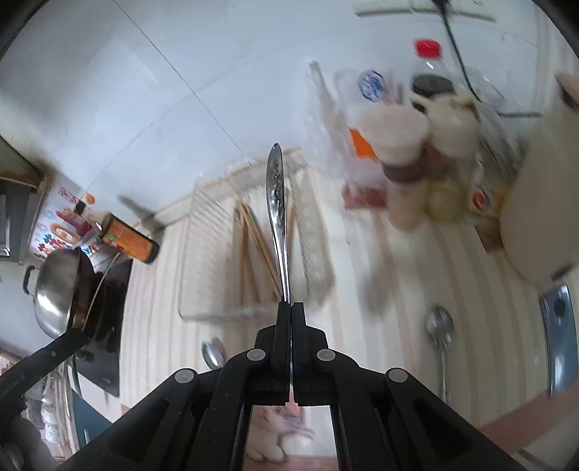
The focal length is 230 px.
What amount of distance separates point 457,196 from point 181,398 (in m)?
0.38

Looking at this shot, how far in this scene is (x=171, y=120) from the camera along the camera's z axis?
0.33m

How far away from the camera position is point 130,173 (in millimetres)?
407

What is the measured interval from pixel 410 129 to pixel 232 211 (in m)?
0.37

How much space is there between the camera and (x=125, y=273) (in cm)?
55.3

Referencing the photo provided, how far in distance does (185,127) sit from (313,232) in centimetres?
28.8

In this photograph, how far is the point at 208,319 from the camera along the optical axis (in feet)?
1.21

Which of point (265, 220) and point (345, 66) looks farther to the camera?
point (265, 220)

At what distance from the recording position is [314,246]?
353mm

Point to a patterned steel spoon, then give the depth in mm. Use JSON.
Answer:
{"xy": [279, 220], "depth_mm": 126}

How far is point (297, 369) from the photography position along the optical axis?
0.239 feet

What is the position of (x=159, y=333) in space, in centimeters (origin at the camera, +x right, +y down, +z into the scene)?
(-27.4, 20.1, 39.9)

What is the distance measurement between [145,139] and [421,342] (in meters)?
0.55

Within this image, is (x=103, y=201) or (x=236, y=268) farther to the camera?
(x=103, y=201)

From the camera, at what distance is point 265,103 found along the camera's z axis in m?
0.33

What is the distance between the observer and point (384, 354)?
0.24m

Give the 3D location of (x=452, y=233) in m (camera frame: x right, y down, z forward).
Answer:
(0.232, -0.007, 0.272)

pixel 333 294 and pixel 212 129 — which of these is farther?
pixel 212 129
